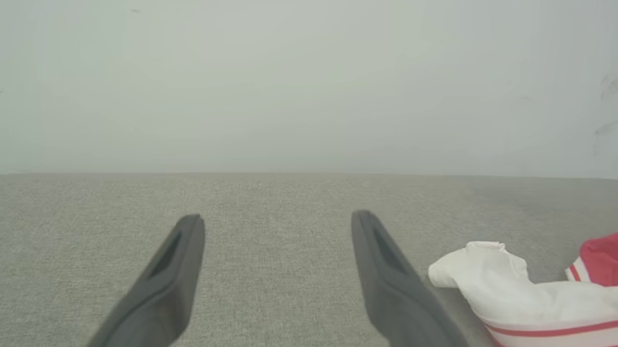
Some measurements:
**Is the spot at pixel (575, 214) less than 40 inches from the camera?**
yes

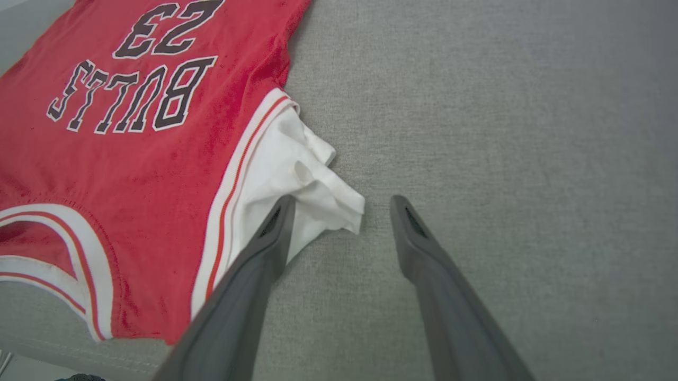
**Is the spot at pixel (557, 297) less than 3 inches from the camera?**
no

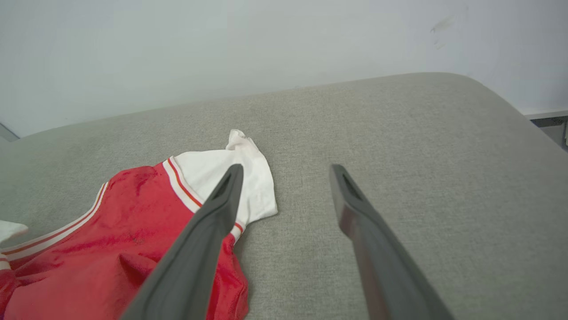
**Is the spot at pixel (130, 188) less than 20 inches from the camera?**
yes

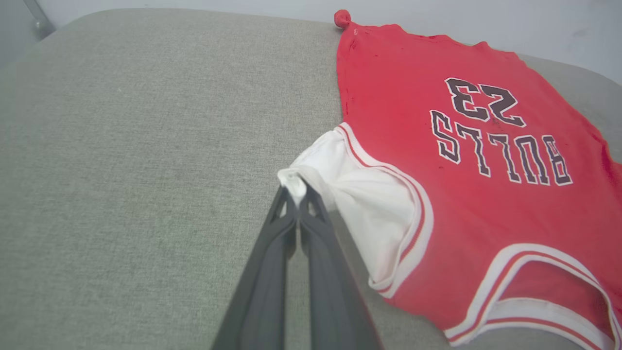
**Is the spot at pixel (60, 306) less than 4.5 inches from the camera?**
no

